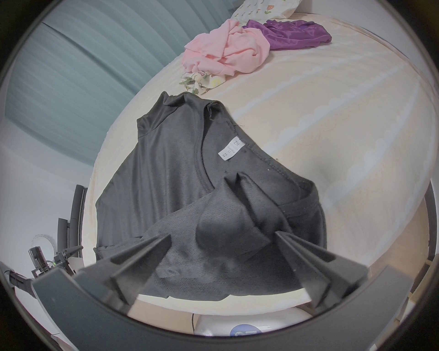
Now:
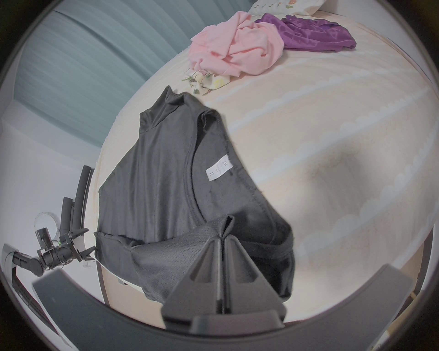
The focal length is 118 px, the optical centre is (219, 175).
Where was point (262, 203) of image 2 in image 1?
[280, 169]
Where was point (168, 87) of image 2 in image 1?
[164, 92]
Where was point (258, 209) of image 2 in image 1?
[278, 175]
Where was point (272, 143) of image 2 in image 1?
[275, 120]
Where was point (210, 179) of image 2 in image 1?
[225, 159]
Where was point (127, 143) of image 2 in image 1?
[123, 152]
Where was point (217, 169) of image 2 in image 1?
[229, 150]
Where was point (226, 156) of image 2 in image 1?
[236, 137]
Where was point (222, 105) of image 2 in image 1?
[223, 98]
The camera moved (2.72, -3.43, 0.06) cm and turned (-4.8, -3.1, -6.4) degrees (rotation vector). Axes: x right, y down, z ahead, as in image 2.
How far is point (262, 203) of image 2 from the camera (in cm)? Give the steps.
Match in image 1: (280, 169)
Lens distortion: small
With the camera's turn undone = (280, 169) rotated by (4.8, 3.1, 6.4) degrees = (290, 166)
Shift in y = 166 - 203 = -37 px
Pixels from centre = 166 - 175 = -9 px
Depth = (focal length * move down - pixels from centre * move ahead) / shift = (118 * (-3.43) - (-9) * 0.06) / (-37) = (-404.74 - (-0.54)) / (-37) = -404.2 / (-37) = 10.9 cm
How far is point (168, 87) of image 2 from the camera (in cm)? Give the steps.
Match in image 1: (164, 92)
Lens distortion: too large to triangulate
Depth ≈ 27.6 cm
